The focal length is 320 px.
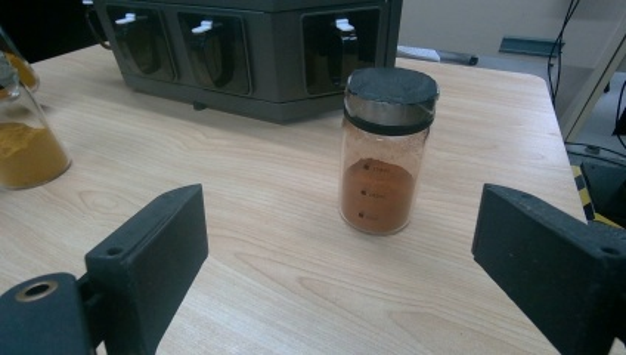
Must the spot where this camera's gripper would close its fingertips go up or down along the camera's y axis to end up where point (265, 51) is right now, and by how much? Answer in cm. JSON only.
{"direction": "up", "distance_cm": 13.4}

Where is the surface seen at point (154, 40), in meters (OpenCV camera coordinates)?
(-0.196, -0.170, 0.396)

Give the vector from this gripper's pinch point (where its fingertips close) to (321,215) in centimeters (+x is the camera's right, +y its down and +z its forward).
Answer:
(-0.2, 2.3, 14.4)

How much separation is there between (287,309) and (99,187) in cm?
20.0

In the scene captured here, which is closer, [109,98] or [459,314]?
[459,314]

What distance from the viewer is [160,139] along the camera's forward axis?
337mm

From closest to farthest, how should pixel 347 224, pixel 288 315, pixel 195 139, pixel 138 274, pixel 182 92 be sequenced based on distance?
1. pixel 138 274
2. pixel 288 315
3. pixel 347 224
4. pixel 195 139
5. pixel 182 92

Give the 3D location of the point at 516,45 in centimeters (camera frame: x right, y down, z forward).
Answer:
(89.0, -58.0, 139.5)

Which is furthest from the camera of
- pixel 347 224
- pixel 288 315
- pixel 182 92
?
pixel 182 92

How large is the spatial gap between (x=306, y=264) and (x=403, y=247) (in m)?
0.072

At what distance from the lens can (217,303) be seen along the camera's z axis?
7.60 inches

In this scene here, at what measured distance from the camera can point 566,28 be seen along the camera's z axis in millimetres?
1280

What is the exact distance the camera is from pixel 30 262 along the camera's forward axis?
21.0 cm

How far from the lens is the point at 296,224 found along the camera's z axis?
24.7 centimetres

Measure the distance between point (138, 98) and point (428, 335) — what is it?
1.427ft

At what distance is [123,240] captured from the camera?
6.4 centimetres

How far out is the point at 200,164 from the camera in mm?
298

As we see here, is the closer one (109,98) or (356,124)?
(356,124)

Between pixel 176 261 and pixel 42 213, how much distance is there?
24.8 cm

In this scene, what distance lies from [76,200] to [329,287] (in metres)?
0.217

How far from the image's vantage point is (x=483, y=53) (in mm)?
1470

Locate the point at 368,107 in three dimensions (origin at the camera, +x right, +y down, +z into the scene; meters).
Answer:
(0.033, -0.042, 0.190)

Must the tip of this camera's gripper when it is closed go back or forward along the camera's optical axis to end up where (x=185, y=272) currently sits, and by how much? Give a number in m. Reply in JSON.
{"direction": "back", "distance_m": 0.032}

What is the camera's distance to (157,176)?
0.932 feet

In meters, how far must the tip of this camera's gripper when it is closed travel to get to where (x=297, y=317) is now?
0.107

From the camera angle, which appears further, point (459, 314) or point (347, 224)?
point (347, 224)
